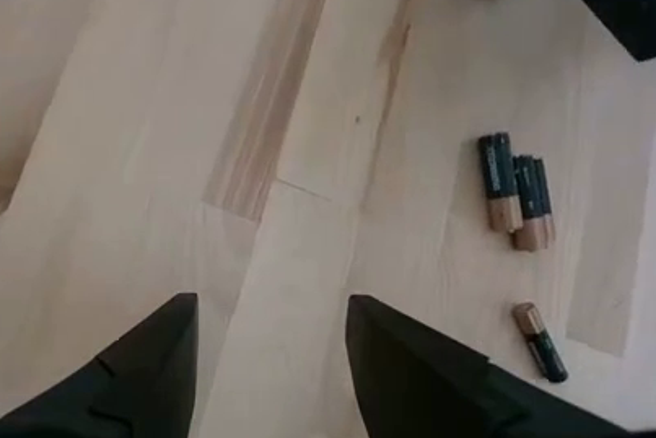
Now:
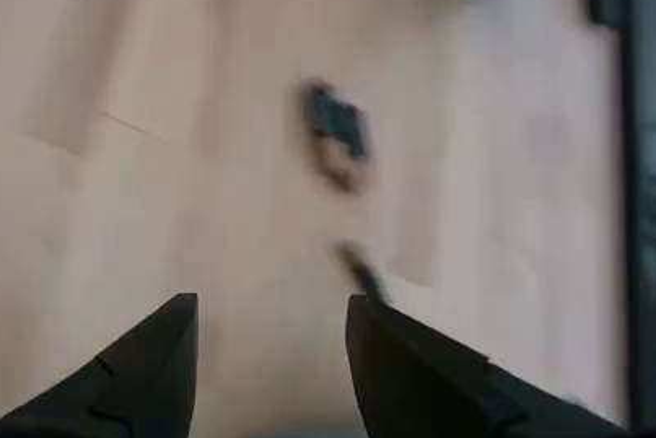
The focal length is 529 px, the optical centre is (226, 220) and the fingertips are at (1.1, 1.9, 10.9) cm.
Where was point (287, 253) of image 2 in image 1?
[452, 314]
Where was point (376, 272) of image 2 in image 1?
[550, 337]
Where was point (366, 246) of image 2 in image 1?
[542, 308]
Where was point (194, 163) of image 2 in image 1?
[358, 219]
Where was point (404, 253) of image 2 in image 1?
[587, 317]
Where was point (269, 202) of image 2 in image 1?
[435, 260]
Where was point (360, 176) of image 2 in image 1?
[534, 231]
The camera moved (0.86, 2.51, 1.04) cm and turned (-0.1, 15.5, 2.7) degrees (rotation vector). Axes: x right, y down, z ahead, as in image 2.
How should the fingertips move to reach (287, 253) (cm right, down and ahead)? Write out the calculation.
Same point in image 1: (452, 314)
Lens distortion: small
Corrected for the turn = (452, 314) rotated by (0.1, -15.5, -2.7) degrees = (301, 299)
Parallax in y = 299 - 253 = 46 px
Pixels from centre = 299 - 220 = 79 px
Depth = (focal length × move down - pixels from centre × move ahead) / parallax = (529 × 2.51 - 79 × 1.04) / 46 = (1327.79 - 82.16) / 46 = 1245.63 / 46 = 27.1 cm
Right of the camera = (x - centre x) × depth / focal length = (287 - 226) × 27.1 / 529 = 3.1 cm
Down from the camera = (y - centre y) × depth / focal length = (253 - 220) × 27.1 / 529 = 1.7 cm
Offset = (right, down, depth) - fingertips = (3.1, 1.7, 27.1) - (1.1, 1.9, 10.9) = (2.0, -0.2, 16.2) cm
Between the fingers? no
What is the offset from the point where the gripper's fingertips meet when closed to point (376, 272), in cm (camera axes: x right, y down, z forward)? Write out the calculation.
Same point in image 1: (550, 337)
Lens distortion: small
Corrected for the turn = (550, 337) rotated by (0.1, -15.5, -2.7) degrees = (382, 312)
Parallax in y = 312 - 272 = 40 px
Pixels from centre = 312 - 220 = 92 px
Depth = (focal length × move down - pixels from centre × move ahead) / parallax = (529 × 2.51 - 92 × 1.04) / 40 = (1327.79 - 95.68) / 40 = 1232.11 / 40 = 30.8 cm
Right of the camera = (x - centre x) × depth / focal length = (376 - 226) × 30.8 / 529 = 8.7 cm
Down from the camera = (y - centre y) × depth / focal length = (272 - 220) × 30.8 / 529 = 3.0 cm
Offset = (right, down, depth) - fingertips = (8.7, 3.0, 30.8) - (1.1, 1.9, 10.9) = (7.6, 1.1, 19.9) cm
Between the fingers? no
